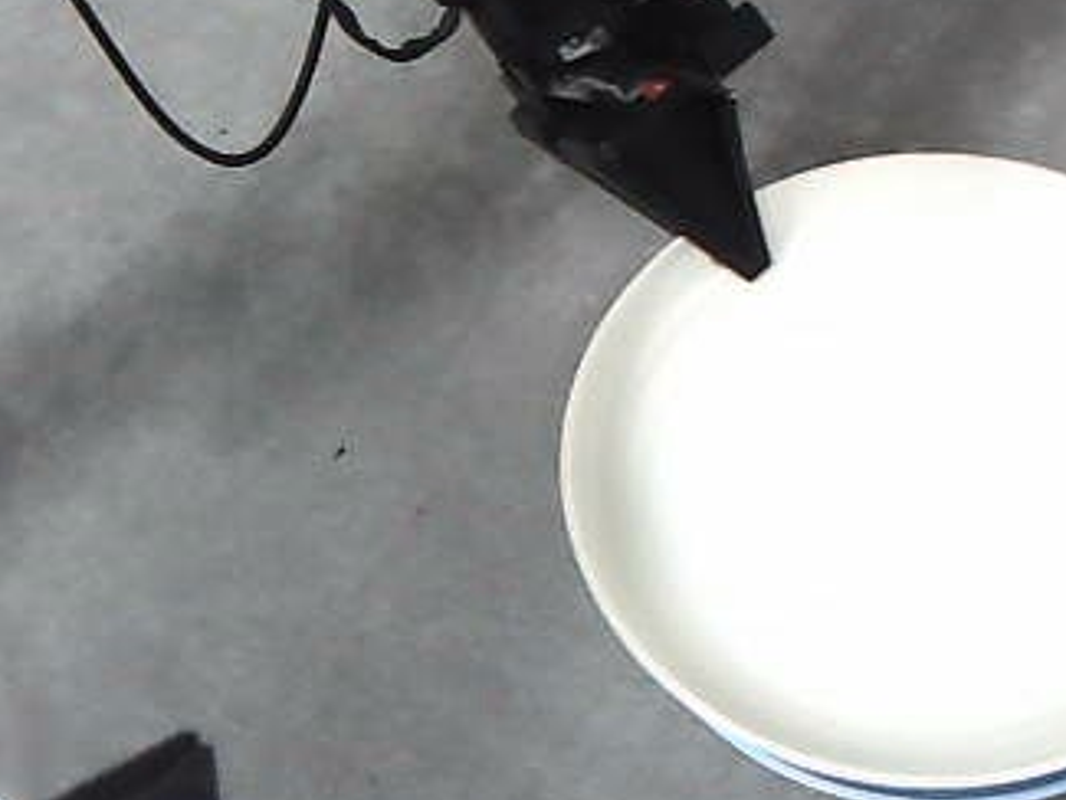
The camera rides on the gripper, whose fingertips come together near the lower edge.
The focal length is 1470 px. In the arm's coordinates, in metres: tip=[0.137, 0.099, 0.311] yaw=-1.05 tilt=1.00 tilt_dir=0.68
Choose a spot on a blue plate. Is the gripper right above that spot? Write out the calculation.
Blue plate: pixel (995, 798)
Spot straight below the gripper: below the picture
Error right in the picture ~ -0.001 m
Error up in the picture ~ 0.097 m
Picture right, in the arm's axes = (cos(yaw), sin(yaw)) = (cos(-1.05), sin(-1.05)) = (0.498, -0.867)
Picture up, in the arm's axes = (-sin(yaw), cos(yaw)) = (0.867, 0.498)
Move = error right * picture right + error up * picture up = -0.001 * (0.498, -0.867) + 0.097 * (0.867, 0.498) = (0.084, 0.049) m
Target = tip + move = (0.137, 0.099) + (0.084, 0.049) = (0.221, 0.148) m
Length of the move = sqrt(0.084**2 + 0.049**2) = 0.097 m
Lined up (within 0.02 m)? 0.097 >= 0.02, so no
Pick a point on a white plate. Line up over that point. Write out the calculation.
White plate: pixel (933, 460)
Spot straight below the gripper: below the picture
Error right in the picture ~ -0.010 m
Error up in the picture ~ 0.202 m
Picture right, in the arm's axes = (cos(yaw), sin(yaw)) = (cos(-1.05), sin(-1.05)) = (0.498, -0.867)
Picture up, in the arm's axes = (-sin(yaw), cos(yaw)) = (0.867, 0.498)
Move = error right * picture right + error up * picture up = -0.010 * (0.498, -0.867) + 0.202 * (0.867, 0.498) = (0.170, 0.109) m
Target = tip + move = (0.137, 0.099) + (0.170, 0.109) = (0.307, 0.208) m
Length of the move = sqrt(0.170**2 + 0.109**2) = 0.202 m
Lined up to begin with (within 0.02 m)? 0.202 >= 0.02, so no
